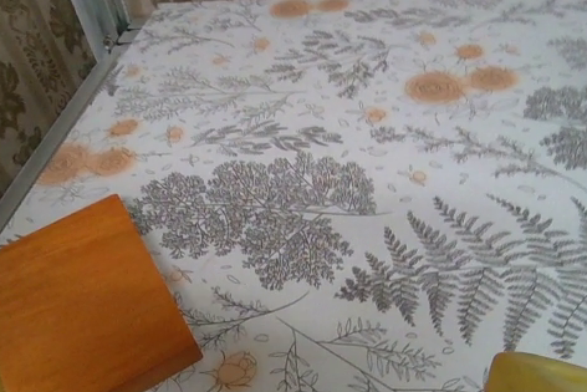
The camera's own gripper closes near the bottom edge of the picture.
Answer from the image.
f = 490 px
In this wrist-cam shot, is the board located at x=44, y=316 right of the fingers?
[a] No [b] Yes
[a]
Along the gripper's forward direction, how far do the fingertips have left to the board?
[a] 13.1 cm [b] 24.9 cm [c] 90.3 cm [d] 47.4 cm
[a]
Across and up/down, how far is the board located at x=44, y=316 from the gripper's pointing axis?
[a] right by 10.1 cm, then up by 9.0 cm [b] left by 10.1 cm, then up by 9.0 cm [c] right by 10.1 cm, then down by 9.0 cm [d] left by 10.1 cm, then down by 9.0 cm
[d]
